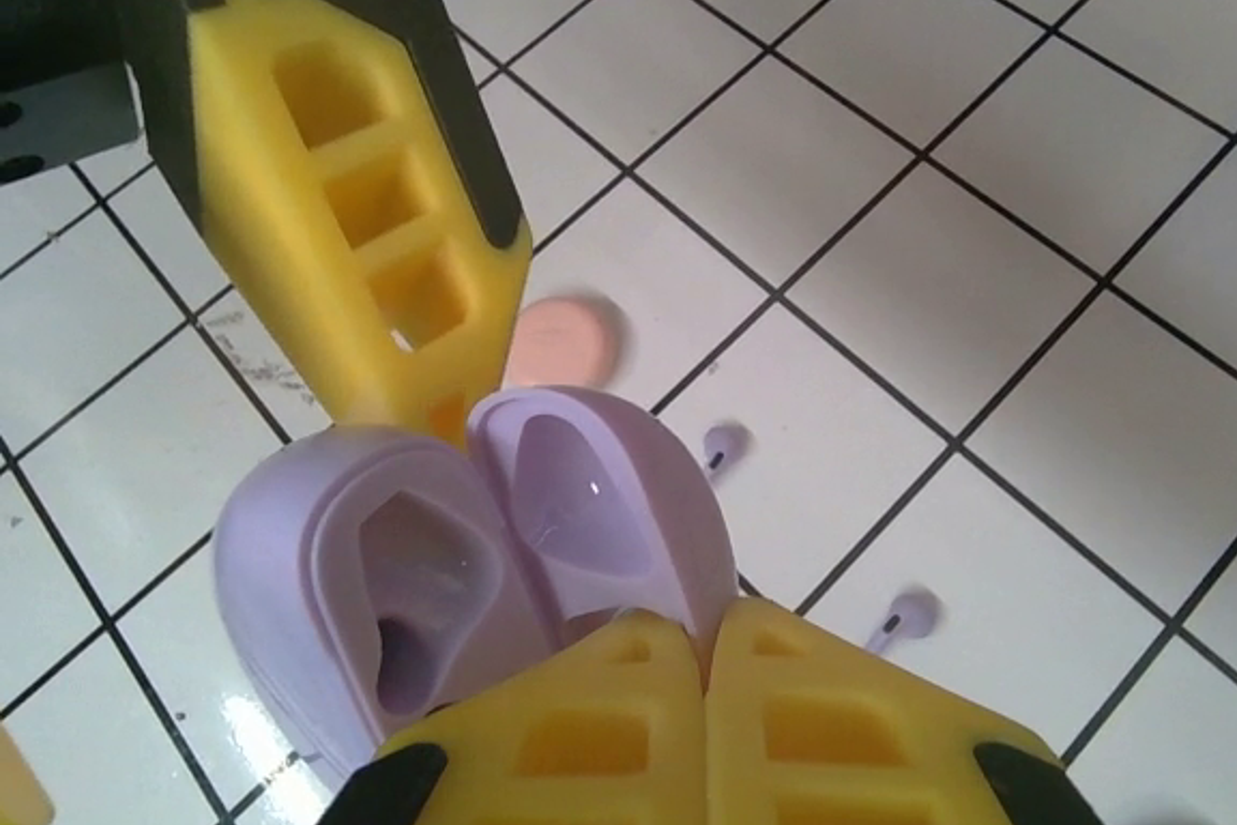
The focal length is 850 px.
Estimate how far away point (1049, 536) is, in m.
0.33
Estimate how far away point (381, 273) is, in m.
0.09
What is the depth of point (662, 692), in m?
0.07
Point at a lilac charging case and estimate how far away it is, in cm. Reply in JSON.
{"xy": [398, 570], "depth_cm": 8.2}
